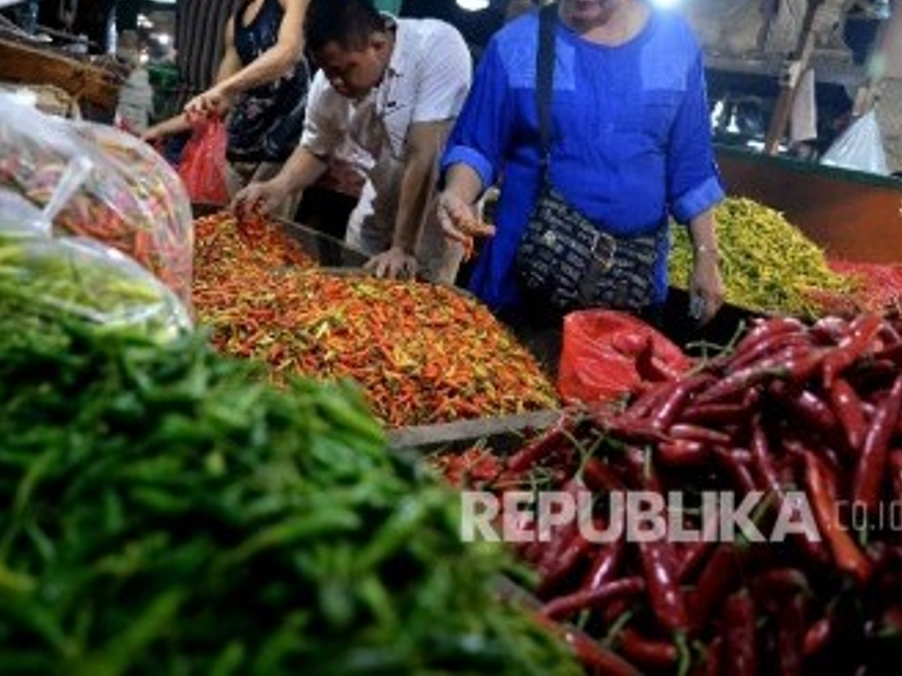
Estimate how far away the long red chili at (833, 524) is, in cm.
204.7
